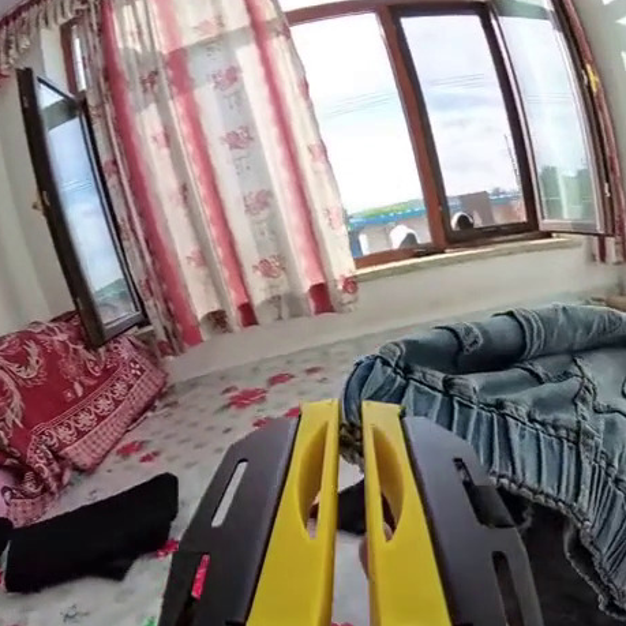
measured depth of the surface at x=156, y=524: 3.2 ft
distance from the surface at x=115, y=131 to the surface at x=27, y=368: 5.0 ft
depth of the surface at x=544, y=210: 8.2 ft
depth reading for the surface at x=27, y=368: 5.1 ft
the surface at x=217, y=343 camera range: 8.0 ft
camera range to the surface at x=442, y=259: 7.8 ft
